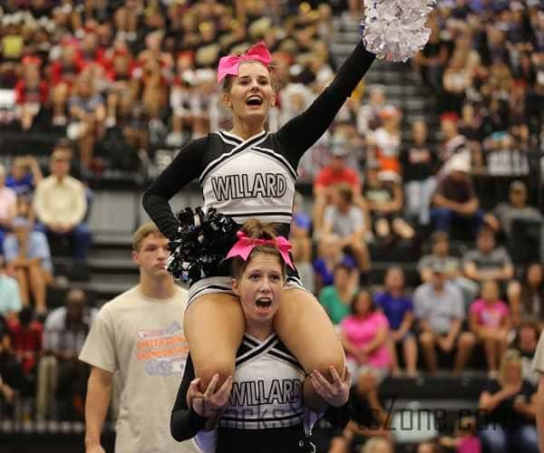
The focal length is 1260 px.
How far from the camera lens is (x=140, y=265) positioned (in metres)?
7.00

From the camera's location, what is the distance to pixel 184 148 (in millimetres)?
5754

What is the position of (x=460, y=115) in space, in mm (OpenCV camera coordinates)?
(2628, -1552, 17578)

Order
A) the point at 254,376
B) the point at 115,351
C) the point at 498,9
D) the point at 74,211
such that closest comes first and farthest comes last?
1. the point at 254,376
2. the point at 115,351
3. the point at 74,211
4. the point at 498,9

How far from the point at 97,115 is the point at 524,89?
19.3 feet

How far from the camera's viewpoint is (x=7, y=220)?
42.9 feet

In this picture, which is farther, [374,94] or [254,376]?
[374,94]

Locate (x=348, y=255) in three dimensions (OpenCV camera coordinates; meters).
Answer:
(0.82, 0.31, 13.50)

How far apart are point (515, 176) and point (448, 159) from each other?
0.93 metres

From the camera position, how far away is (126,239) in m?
14.6

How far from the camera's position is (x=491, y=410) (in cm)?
1038

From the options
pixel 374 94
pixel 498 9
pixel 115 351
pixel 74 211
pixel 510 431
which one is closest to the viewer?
pixel 115 351

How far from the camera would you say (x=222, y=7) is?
19.6m

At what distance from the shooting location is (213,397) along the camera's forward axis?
17.0 feet

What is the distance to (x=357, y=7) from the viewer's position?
21.1 meters

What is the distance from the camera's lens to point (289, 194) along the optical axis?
18.5ft

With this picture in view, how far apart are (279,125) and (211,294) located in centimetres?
950

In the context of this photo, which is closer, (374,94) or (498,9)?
(374,94)

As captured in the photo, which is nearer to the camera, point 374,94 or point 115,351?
point 115,351

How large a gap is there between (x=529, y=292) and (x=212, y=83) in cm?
530

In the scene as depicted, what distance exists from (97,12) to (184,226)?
14.3m

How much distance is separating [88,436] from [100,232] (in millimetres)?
8135

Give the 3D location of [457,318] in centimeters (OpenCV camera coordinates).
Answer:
(187, 93, 1266)
